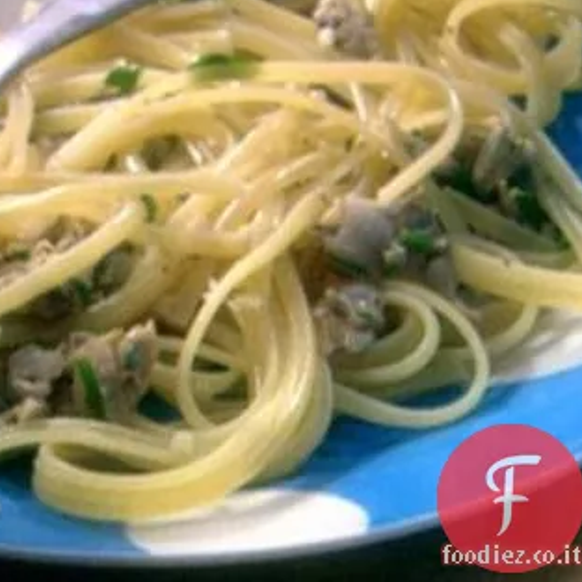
longest side of the green herb flake @ (x=224, y=66) (centimetres): 1.3
camera depth of the green herb flake @ (x=224, y=66) (centimetres): 56.8
